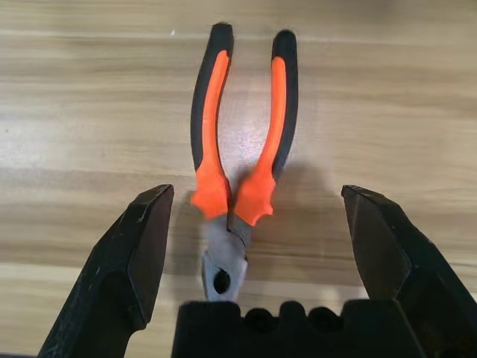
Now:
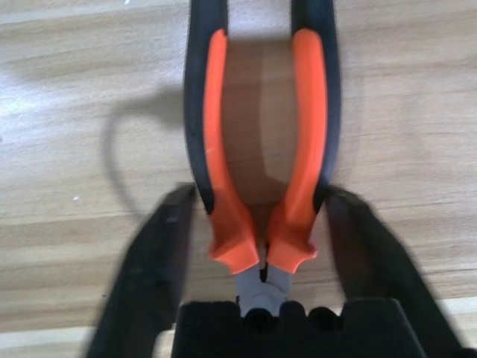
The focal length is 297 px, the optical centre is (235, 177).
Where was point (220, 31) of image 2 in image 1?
[225, 52]
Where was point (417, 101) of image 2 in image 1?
[352, 117]
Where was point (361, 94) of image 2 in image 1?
[314, 108]
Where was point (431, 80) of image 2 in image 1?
[362, 106]
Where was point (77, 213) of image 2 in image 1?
[97, 167]
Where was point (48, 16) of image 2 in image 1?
[119, 36]
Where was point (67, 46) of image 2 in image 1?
[125, 54]
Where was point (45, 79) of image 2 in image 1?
[104, 72]
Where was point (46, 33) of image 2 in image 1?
[115, 45]
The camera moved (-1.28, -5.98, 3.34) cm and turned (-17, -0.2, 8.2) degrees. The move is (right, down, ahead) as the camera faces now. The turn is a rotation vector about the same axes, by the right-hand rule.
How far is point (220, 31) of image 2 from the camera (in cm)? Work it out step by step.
Match in image 1: (225, 52)
Lens distortion: small
With the camera's turn undone = (225, 52) rotated by (17, 0.2, -8.2) degrees = (196, -67)
Disparity in y = -67 - 31 = -98 px
Pixels from centre = -67 - 177 = -244 px
Depth = (focal length × move down - pixels from centre × move ahead) / disparity = (297 × (-5.98) - (-244) × 3.34) / (-98) = (-1776.06 - (-814.96)) / (-98) = -961.1 / (-98) = 9.8 cm
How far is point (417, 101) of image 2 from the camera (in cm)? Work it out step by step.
Match in image 1: (352, 117)
Lens distortion: small
With the camera's turn undone = (352, 117) rotated by (17, 0.2, -8.2) degrees = (350, -3)
Disparity in y = -3 - 101 = -104 px
Pixels from centre = -3 - 177 = -180 px
Depth = (focal length × move down - pixels from centre × move ahead) / disparity = (297 × (-5.98) - (-180) × 3.34) / (-104) = (-1776.06 - (-601.2)) / (-104) = -1174.86 / (-104) = 11.3 cm
